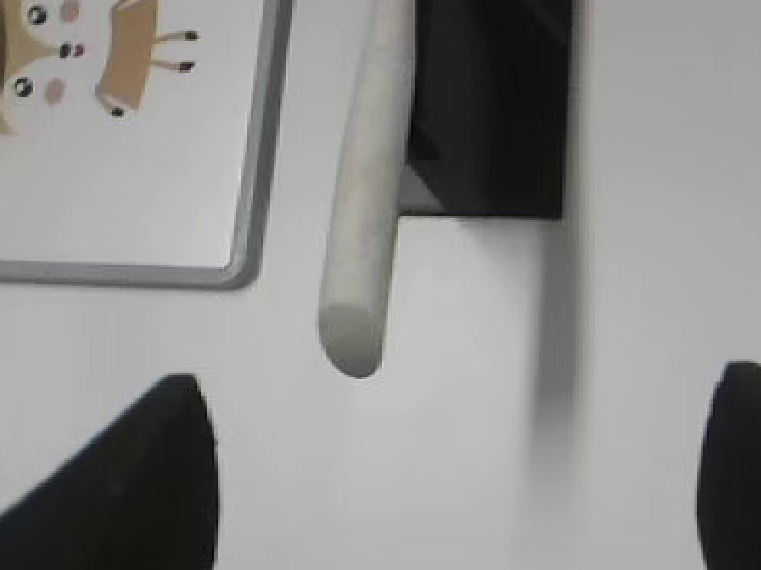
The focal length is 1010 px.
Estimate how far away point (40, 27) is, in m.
0.497
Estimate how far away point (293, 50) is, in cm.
47.3
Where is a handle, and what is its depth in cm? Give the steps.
Position in the image: (363, 229)
Edge pixels: (342, 158), (403, 165)
Span in the image = √((403 - 342)² + (165 - 158)²) = 61 px
True span ≈ 1.8 cm
Depth = focal length × true span / span in the image = 1010 × 1.8 / 61 = 29.8 cm
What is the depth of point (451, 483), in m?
0.408
